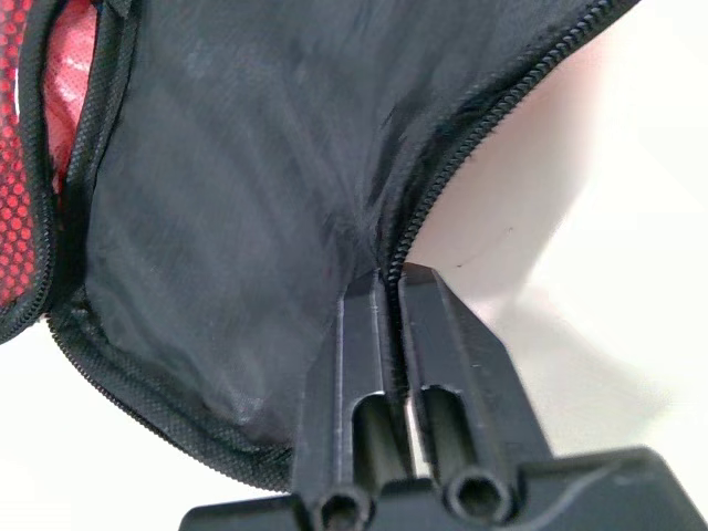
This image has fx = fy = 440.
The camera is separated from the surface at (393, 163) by 0.098 m.
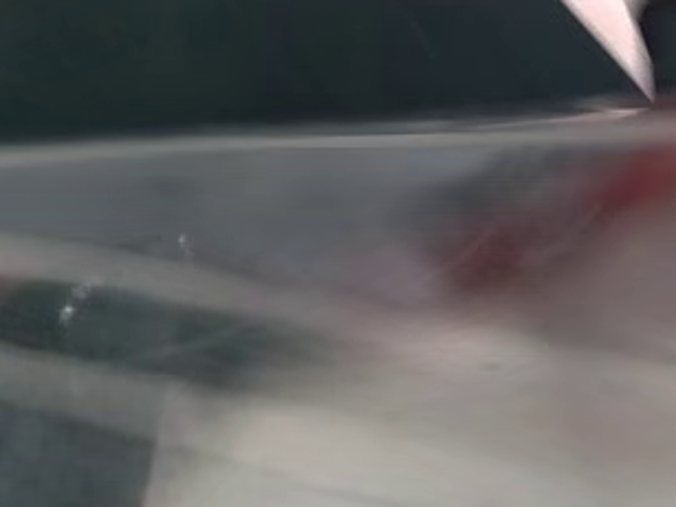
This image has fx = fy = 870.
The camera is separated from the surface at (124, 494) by 0.083 m.
